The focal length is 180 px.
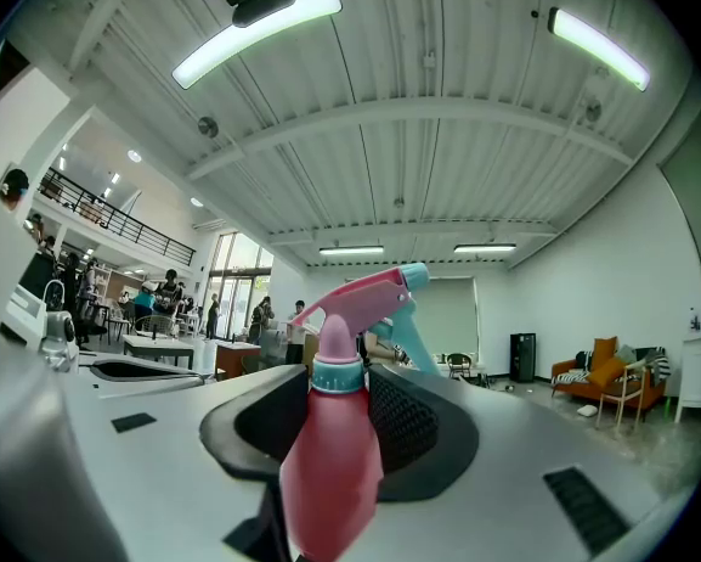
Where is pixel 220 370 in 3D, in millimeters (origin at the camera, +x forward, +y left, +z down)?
(2163, 1871, 1319)

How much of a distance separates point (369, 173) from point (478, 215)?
1.935 meters

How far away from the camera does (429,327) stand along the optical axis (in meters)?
4.396

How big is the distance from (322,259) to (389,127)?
360.9 centimetres

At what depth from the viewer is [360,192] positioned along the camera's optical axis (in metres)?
2.310

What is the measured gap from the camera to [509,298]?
3.949 m

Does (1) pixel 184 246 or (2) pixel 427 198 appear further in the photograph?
(1) pixel 184 246

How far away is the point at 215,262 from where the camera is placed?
5.984m

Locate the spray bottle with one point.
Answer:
[329, 453]

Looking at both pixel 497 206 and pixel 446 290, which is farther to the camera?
pixel 446 290

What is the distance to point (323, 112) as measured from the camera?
1.207 meters

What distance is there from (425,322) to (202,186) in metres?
5.179

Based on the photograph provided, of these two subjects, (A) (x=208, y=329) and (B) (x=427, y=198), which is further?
(A) (x=208, y=329)

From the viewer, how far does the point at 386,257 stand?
441.8cm

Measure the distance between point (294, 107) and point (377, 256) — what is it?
3.471 metres

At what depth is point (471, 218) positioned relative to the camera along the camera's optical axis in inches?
104.07

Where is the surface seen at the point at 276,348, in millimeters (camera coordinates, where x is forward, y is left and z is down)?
(4211, 1827, 1691)

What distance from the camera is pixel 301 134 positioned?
1.279 m
